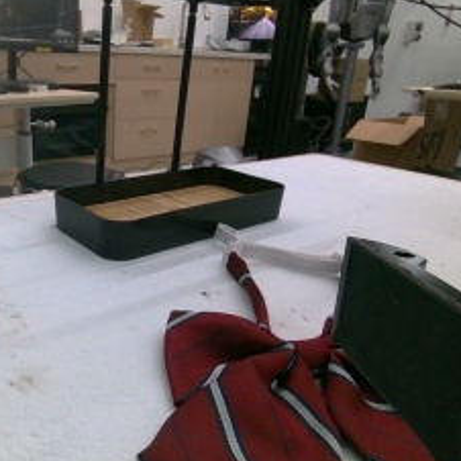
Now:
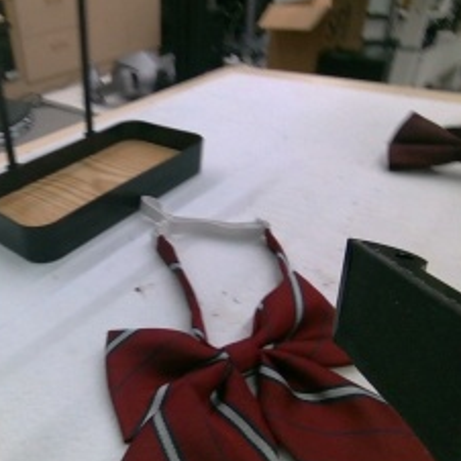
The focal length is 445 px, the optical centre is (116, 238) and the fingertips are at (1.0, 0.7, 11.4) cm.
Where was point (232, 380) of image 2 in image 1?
[297, 370]
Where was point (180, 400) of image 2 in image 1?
[239, 376]
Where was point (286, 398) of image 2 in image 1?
[355, 397]
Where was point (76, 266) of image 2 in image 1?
[145, 267]
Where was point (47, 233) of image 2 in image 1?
[123, 237]
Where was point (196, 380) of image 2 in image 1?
[258, 361]
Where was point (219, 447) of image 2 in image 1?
[277, 424]
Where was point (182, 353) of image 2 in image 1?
[245, 337]
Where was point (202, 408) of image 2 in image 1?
[263, 387]
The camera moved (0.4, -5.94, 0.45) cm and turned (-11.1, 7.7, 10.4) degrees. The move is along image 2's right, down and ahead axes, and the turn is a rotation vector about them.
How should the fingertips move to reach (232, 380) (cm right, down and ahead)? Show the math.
Same point in image 1: (297, 370)
Lens distortion: small
Without the rotation = (297, 370) rotated by (11.1, -7.7, -10.4) degrees = (238, 250)
Shift in y = 250 − 380 = -130 px
Pixels from centre = 250 − 238 = 12 px
Depth = (focal length × move down − pixels from centre × move ahead) / shift = (445 × (-5.94) − 12 × 0.45) / (-130) = (-2643.3 − 5.4) / (-130) = -2648.7 / (-130) = 20.4 cm
Right of the camera = (x − centre x) × depth / focal length = (232 − 116) × 20.4 / 445 = 5.3 cm
Down from the camera = (y − centre y) × depth / focal length = (380 − 238) × 20.4 / 445 = 6.5 cm
Offset = (right, down, depth) − fingertips = (5.3, 6.5, 20.4) − (1.0, 0.7, 11.4) = (4.3, 5.8, 9.0) cm
Between the fingers? no
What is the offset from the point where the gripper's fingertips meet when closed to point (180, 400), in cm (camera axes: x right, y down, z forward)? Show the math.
Same point in image 1: (239, 376)
Lens distortion: small
Without the rotation = (239, 376) rotated by (11.1, -7.7, -10.4) degrees = (187, 266)
Shift in y = 266 − 400 = -134 px
Pixels from centre = 266 − 238 = 28 px
Depth = (focal length × move down − pixels from centre × move ahead) / shift = (445 × (-5.94) − 28 × 0.45) / (-134) = (-2643.3 − 12.6) / (-134) = -2655.9 / (-134) = 19.8 cm
Right of the camera = (x − centre x) × depth / focal length = (180 − 116) × 19.8 / 445 = 2.8 cm
Down from the camera = (y − centre y) × depth / focal length = (400 − 238) × 19.8 / 445 = 7.2 cm
Offset = (right, down, depth) − fingertips = (2.8, 7.2, 19.8) − (1.0, 0.7, 11.4) = (1.8, 6.5, 8.4) cm
Between the fingers? no
